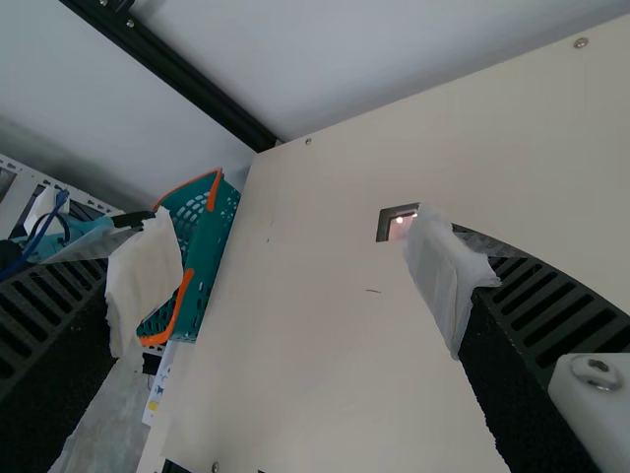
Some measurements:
[request] Is the point at <576, 63> out past 100 cm from the camera?
[reply] No
[request] Check the photo: how much farther is the point at <107, 450> than the point at <301, 35>?
[reply] 154.0 cm
[request] how far between the point at <452, 181> and the point at <107, 450>
[reply] 249.4 cm
